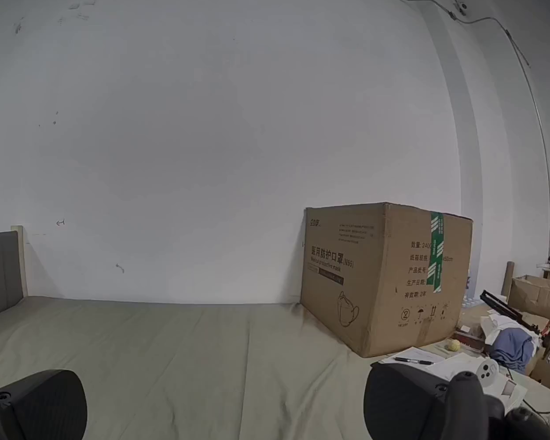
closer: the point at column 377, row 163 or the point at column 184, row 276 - the point at column 184, row 276
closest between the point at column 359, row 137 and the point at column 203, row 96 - the point at column 203, row 96
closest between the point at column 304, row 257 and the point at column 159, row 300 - the point at column 159, row 300
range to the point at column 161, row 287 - 42.1 inches
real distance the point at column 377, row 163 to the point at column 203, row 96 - 40.2 inches
